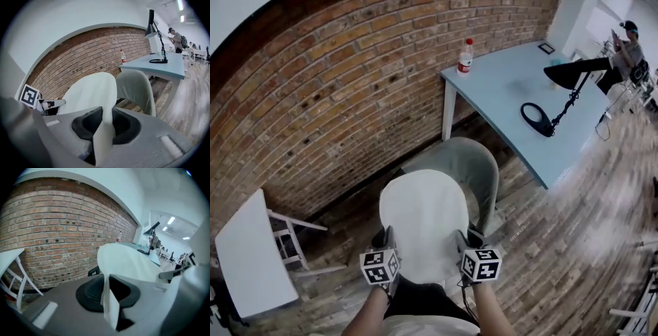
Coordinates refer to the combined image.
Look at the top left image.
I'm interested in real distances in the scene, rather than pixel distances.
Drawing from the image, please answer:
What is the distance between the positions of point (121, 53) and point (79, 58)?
0.61 meters

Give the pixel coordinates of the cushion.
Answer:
[90, 90]

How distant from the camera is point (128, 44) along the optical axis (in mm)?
739

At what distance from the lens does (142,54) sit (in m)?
0.89

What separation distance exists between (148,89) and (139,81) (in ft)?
0.27

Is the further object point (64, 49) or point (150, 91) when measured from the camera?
point (64, 49)

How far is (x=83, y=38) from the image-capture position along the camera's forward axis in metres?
0.53

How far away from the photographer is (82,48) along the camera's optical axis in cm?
57.3

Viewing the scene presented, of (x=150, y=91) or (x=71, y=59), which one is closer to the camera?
(x=150, y=91)

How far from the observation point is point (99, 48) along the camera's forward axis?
63.9cm

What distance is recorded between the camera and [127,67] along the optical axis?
598 mm

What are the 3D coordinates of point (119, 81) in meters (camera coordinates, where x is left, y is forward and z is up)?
(-0.120, 0.420, 0.014)

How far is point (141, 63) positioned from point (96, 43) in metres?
0.67

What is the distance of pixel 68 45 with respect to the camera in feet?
1.64

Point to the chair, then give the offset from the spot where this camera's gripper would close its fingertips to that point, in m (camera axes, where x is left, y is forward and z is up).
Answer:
(135, 86), offset (-0.216, 0.207, 0.025)

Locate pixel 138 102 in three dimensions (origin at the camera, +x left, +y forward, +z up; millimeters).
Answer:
(-249, 327, -155)

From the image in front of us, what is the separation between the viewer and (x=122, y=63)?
0.74 meters

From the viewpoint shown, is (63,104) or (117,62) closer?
(63,104)

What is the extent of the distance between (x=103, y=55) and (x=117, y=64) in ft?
0.94
